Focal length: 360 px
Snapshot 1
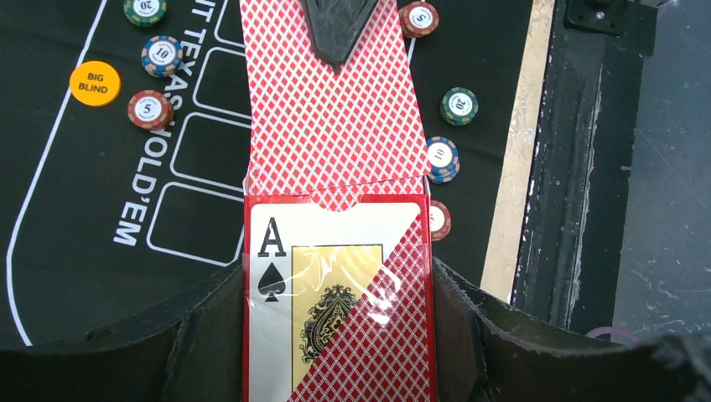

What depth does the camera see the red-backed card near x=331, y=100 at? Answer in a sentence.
From the viewpoint of this photo, the red-backed card near x=331, y=100 is 13.5 cm away.

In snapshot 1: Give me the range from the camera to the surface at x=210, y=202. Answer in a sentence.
The photo places the surface at x=210, y=202 at a depth of 37.3 cm.

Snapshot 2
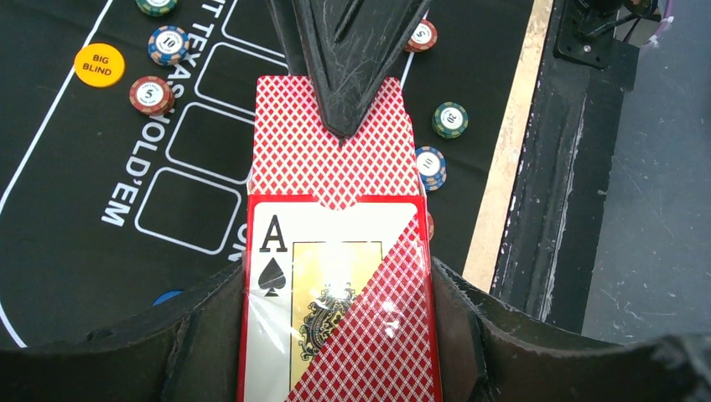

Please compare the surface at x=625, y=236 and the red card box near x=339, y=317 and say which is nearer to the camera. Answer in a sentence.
When the surface at x=625, y=236 and the red card box near x=339, y=317 are compared by distance to the camera, the closer is the red card box near x=339, y=317.

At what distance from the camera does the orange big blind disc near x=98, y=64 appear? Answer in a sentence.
The orange big blind disc near x=98, y=64 has a depth from the camera of 38.6 cm.

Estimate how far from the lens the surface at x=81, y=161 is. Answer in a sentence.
The distance from the camera to the surface at x=81, y=161 comes out to 37.1 cm.

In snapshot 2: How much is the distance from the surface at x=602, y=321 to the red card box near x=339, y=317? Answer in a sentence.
The surface at x=602, y=321 and the red card box near x=339, y=317 are 41.1 cm apart.

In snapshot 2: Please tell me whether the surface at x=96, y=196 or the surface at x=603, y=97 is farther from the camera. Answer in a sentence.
Of the two, the surface at x=96, y=196 and the surface at x=603, y=97, the farther is the surface at x=603, y=97.

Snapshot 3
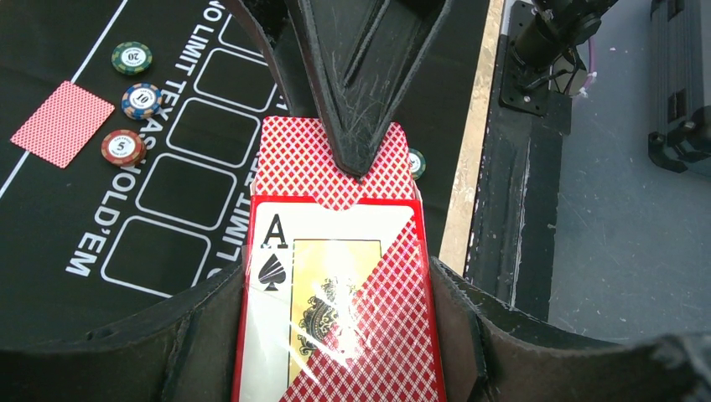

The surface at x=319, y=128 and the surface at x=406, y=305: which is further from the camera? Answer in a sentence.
Between the surface at x=319, y=128 and the surface at x=406, y=305, the greater distance from the camera belongs to the surface at x=319, y=128.

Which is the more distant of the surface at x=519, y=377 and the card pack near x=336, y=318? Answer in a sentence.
Between the card pack near x=336, y=318 and the surface at x=519, y=377, the one that lies farther from the camera is the card pack near x=336, y=318.

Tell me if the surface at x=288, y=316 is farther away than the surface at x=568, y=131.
no

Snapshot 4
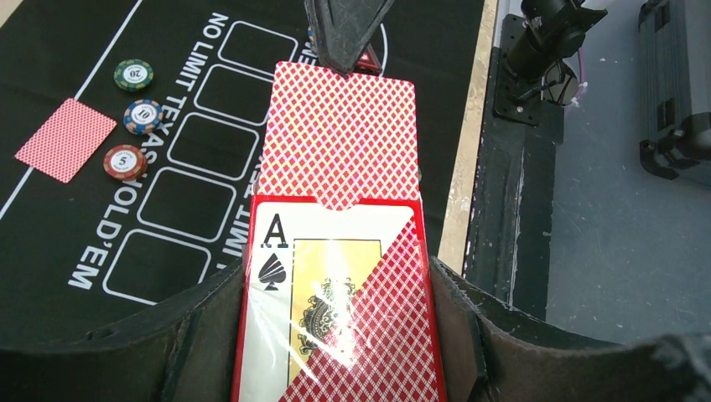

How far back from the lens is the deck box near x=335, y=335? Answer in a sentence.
Seen from the camera, the deck box near x=335, y=335 lies at a depth of 11.2 cm.

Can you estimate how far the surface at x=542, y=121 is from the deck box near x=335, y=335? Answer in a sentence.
Taking depth into account, the deck box near x=335, y=335 and the surface at x=542, y=121 are 52.9 cm apart.

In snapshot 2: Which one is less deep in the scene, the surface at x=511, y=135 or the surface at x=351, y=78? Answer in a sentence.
Out of the surface at x=511, y=135 and the surface at x=351, y=78, closest to the camera is the surface at x=351, y=78.

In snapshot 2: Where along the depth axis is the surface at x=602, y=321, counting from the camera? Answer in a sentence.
Seen from the camera, the surface at x=602, y=321 lies at a depth of 40.2 cm.

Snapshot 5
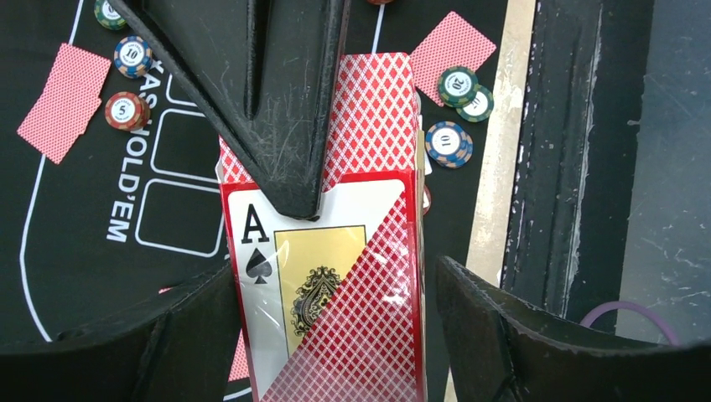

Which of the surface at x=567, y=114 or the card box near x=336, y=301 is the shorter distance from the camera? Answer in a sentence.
Between the surface at x=567, y=114 and the card box near x=336, y=301, the lens is nearest to the card box near x=336, y=301.

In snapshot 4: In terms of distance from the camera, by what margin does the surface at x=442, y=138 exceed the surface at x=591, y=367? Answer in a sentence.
Seen from the camera, the surface at x=442, y=138 lies further off than the surface at x=591, y=367 by about 45.2 cm.

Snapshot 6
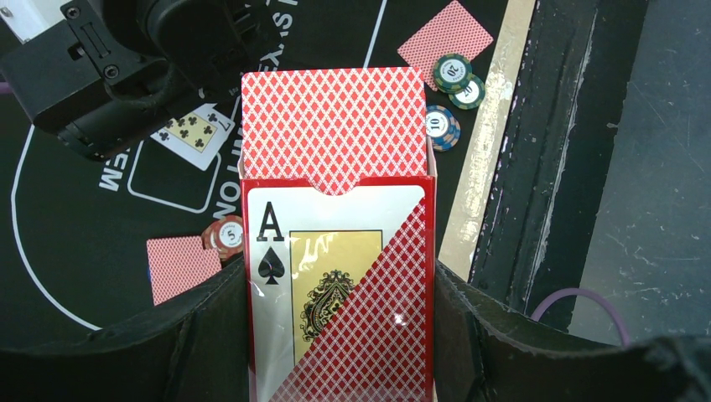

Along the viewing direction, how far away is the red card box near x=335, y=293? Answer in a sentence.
From the lens, the red card box near x=335, y=293 is about 11.8 cm away.

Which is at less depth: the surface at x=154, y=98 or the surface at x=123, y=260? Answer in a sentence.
Between the surface at x=154, y=98 and the surface at x=123, y=260, the one that comes first in depth is the surface at x=154, y=98.

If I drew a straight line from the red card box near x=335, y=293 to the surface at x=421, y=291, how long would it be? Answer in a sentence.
A string stretched from the red card box near x=335, y=293 to the surface at x=421, y=291 would measure 2.8 cm.

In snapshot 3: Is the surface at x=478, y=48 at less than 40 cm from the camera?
no

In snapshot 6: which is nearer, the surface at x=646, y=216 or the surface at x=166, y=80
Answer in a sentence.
From the camera's viewpoint, the closer of the surface at x=646, y=216 and the surface at x=166, y=80 is the surface at x=166, y=80.

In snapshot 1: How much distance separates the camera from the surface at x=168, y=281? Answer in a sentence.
The distance from the camera to the surface at x=168, y=281 comes out to 35.9 cm.

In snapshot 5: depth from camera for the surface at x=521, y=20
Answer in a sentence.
The camera is separated from the surface at x=521, y=20 by 37.6 cm.

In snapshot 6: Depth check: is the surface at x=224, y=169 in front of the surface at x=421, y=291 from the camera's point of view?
no

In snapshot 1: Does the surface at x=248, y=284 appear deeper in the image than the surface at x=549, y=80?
no

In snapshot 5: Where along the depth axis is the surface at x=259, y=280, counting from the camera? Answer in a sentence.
The surface at x=259, y=280 is at a depth of 12.2 cm.

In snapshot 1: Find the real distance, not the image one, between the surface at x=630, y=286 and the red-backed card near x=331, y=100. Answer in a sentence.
Between the surface at x=630, y=286 and the red-backed card near x=331, y=100, the distance is 41.5 cm.

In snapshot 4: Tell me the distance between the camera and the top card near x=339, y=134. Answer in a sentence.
Relative to the camera, the top card near x=339, y=134 sits at a depth of 14.3 cm.

